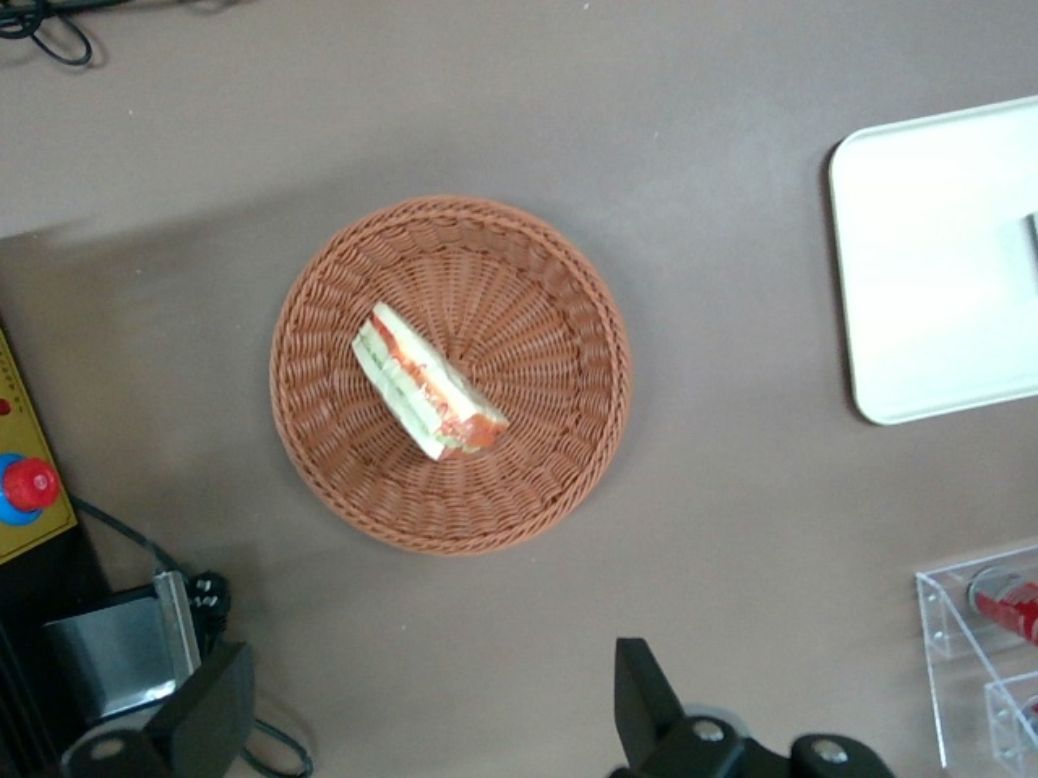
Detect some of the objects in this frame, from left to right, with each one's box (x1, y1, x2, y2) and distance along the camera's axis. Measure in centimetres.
1. yellow emergency stop box: [0, 329, 76, 564]; 51.8 cm
2. brown wicker basket: [271, 196, 631, 554]; 54.4 cm
3. sandwich: [352, 301, 509, 460]; 45.0 cm
4. white plastic tray: [830, 97, 1038, 425]; 56.5 cm
5. clear acrylic box: [916, 546, 1038, 778]; 62.9 cm

